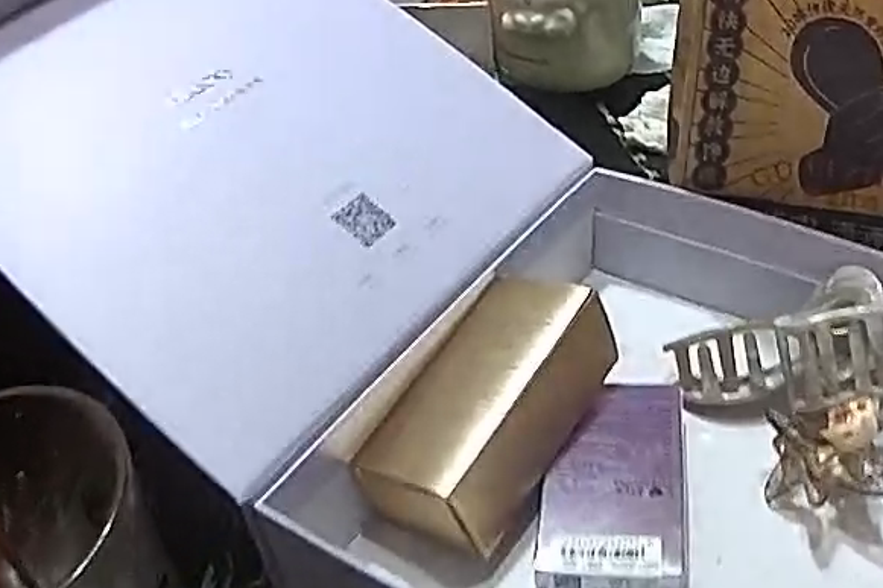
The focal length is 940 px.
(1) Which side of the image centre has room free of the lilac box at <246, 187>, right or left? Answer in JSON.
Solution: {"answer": "right"}
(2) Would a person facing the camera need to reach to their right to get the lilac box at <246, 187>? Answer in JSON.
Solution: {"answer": "yes"}
